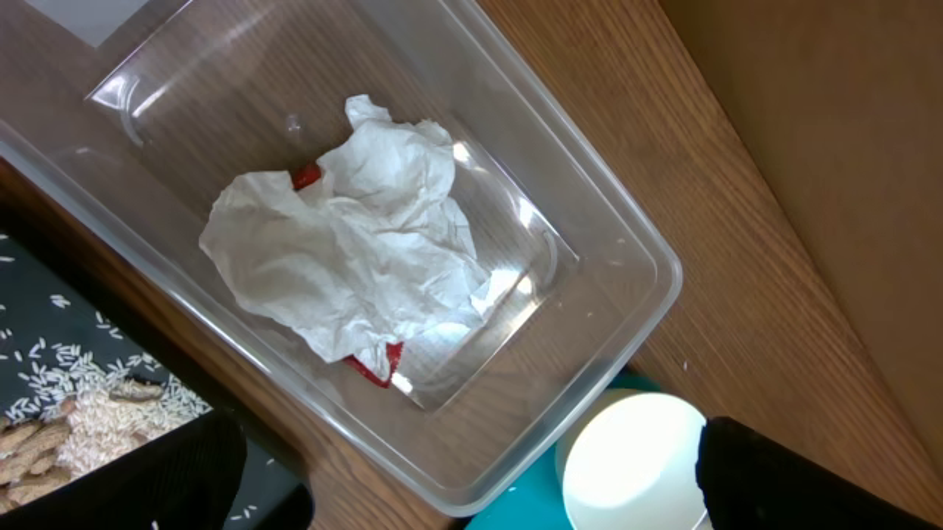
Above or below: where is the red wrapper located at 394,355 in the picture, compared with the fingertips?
above
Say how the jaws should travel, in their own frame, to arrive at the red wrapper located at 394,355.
1.8 inches to the left, 3.8 inches down and 6.2 inches forward
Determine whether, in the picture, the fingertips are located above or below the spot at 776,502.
above
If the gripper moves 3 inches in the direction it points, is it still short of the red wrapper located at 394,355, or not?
yes
